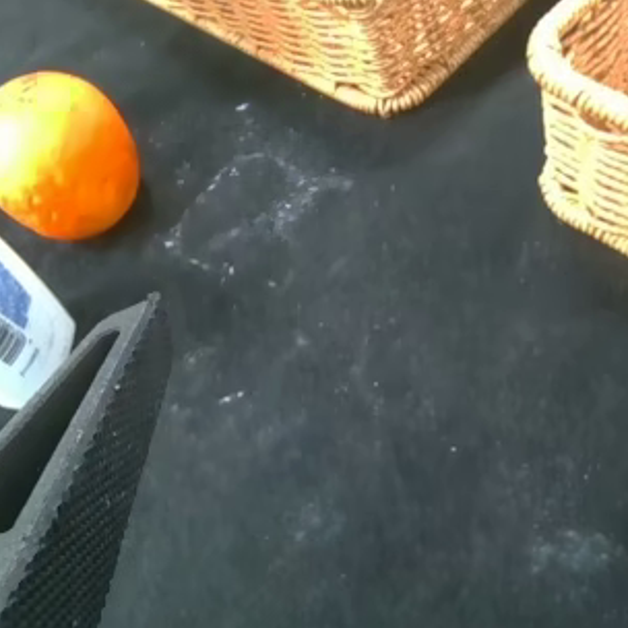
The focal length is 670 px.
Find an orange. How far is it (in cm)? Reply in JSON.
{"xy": [52, 153], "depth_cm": 29.8}
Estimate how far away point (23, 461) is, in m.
0.091
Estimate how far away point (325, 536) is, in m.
0.232
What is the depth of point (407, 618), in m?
0.211
